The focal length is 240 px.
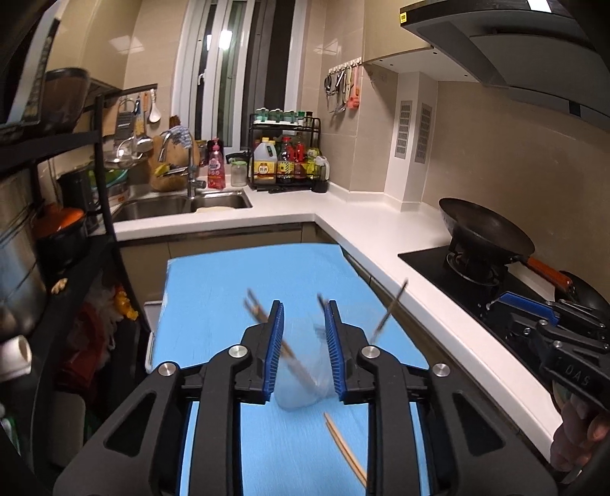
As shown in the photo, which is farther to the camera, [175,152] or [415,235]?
[175,152]

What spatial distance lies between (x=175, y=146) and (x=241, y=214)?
1.648 ft

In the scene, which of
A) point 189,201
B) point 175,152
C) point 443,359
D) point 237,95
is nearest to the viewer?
point 443,359

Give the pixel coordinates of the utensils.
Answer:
(257,310)

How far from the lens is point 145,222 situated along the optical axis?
0.754 metres

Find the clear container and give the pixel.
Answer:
(305, 382)

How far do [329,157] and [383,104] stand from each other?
42.2 centimetres

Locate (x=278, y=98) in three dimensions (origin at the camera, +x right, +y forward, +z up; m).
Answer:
(-0.171, 1.247, 0.937)

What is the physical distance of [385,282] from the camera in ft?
1.880

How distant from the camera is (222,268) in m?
0.627

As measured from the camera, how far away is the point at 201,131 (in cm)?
119.3

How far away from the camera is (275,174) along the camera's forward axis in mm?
1216

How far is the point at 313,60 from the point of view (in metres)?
1.121

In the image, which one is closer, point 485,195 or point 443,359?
point 443,359

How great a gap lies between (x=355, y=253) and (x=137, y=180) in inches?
48.31

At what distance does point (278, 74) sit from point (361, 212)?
1030 millimetres

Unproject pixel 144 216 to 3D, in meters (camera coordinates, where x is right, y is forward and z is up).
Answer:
(-0.842, 1.009, 0.165)

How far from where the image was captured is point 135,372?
576mm

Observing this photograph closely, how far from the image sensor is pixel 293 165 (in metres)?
1.242
